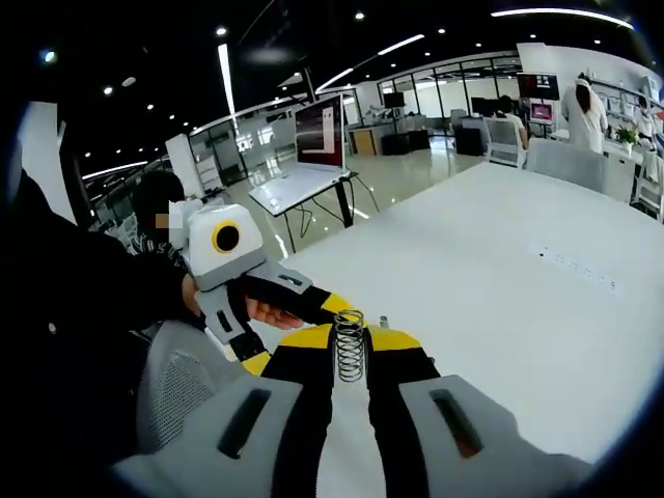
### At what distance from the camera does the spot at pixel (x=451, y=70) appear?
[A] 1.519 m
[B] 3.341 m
B

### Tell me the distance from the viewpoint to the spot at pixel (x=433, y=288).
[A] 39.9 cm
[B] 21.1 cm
A

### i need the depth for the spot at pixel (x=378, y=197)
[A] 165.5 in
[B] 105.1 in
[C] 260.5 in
B

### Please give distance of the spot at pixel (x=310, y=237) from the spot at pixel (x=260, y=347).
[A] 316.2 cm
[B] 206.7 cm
B

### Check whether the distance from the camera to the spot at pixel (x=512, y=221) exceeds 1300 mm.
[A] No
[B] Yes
A

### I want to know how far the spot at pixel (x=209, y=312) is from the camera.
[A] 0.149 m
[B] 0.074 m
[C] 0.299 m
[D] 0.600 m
A

